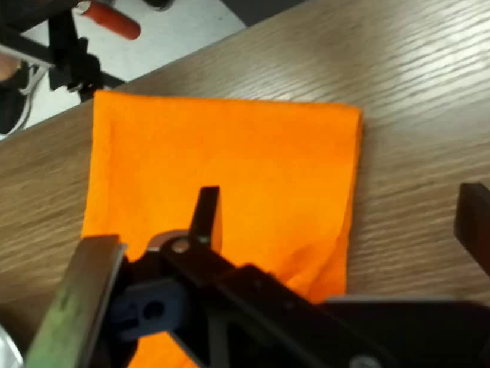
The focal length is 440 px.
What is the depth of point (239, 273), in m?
0.097
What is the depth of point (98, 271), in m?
0.102
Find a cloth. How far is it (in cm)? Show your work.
Location: (272, 150)
Edge pixels: (90, 180), (352, 205)
Size in the image = sqrt((352 - 90)**2 + (205 - 180)**2) = 263 px
Real size ~ 14.5 cm
Depth = focal length * real size / size in the image = 440 * 14.5 / 263 = 24.3 cm
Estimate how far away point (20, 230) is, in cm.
28.0
